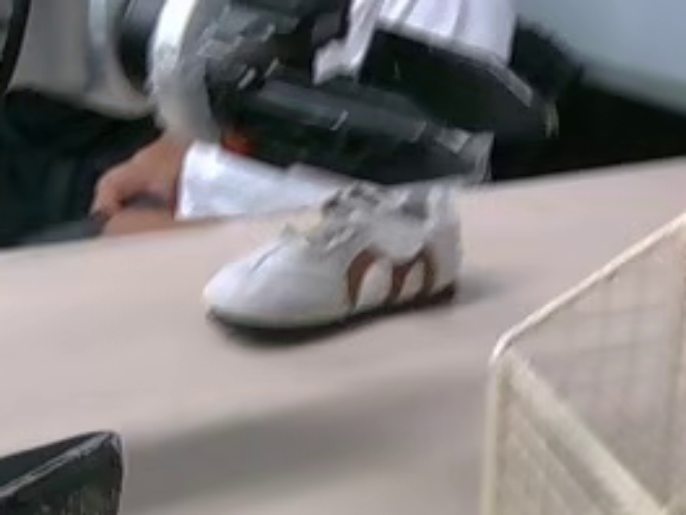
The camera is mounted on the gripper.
Distance of the small white-and-brown shoe at (336, 264) from the lens? 56.0 cm
Distance of point (276, 131) from the lens? 33.7 cm
Distance of point (188, 498) from the lens? 42.0 cm
Distance of point (266, 279) from the lens? 55.8 cm
Distance of point (315, 162) from the lens? 33.7 cm
